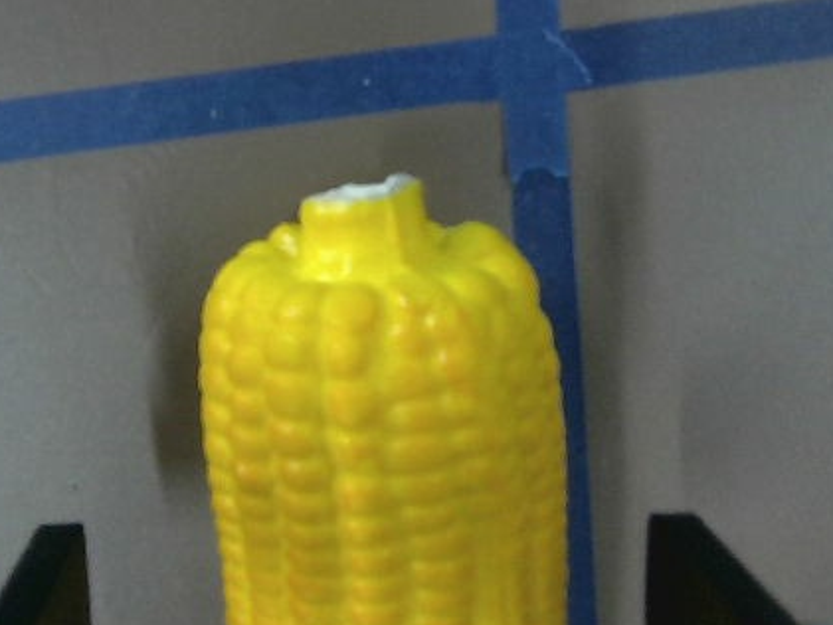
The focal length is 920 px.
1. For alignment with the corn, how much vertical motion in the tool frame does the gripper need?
0.040 meters up
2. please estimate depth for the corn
0.112 meters
